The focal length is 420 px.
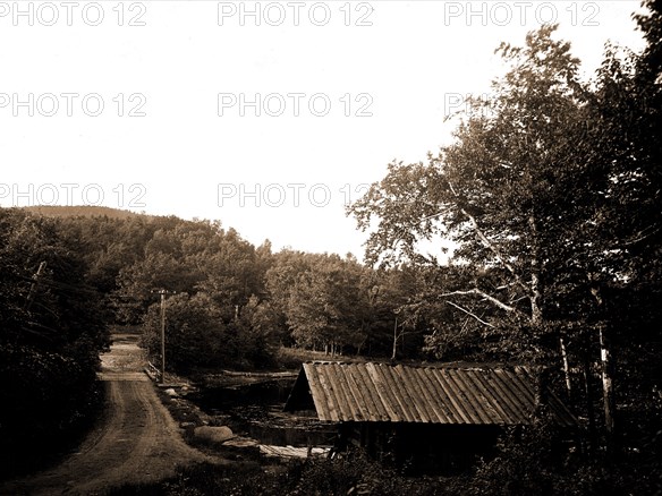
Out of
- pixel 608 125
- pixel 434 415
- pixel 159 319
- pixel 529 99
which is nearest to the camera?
pixel 608 125

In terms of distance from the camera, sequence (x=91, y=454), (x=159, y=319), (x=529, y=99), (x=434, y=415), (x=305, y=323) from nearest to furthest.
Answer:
(x=434, y=415)
(x=529, y=99)
(x=91, y=454)
(x=159, y=319)
(x=305, y=323)

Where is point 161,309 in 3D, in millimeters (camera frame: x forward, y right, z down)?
(43907, -17639, 6431)

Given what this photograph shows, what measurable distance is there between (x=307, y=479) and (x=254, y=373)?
45684 mm

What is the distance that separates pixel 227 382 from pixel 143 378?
29.4 ft

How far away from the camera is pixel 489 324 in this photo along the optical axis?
1551cm

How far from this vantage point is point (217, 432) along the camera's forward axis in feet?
75.3

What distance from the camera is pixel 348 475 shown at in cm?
1097

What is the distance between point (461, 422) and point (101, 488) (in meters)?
11.7

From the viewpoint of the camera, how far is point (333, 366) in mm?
14610

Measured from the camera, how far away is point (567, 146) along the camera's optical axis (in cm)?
1279

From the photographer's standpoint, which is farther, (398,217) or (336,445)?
(398,217)

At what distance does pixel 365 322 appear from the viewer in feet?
234

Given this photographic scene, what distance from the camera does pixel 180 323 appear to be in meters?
48.0

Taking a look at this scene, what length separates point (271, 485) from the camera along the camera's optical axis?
38.9 ft

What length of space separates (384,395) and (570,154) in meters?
9.35

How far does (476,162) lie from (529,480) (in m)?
10.9

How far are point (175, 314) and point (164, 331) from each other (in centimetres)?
251

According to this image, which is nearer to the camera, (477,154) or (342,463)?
(342,463)

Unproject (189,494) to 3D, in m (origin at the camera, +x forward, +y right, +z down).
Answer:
(12.27, -4.10, 7.17)

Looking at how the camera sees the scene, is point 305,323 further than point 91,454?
Yes

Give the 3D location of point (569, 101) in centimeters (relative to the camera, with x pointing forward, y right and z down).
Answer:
(1436, 809, -497)

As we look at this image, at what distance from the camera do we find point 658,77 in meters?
9.31
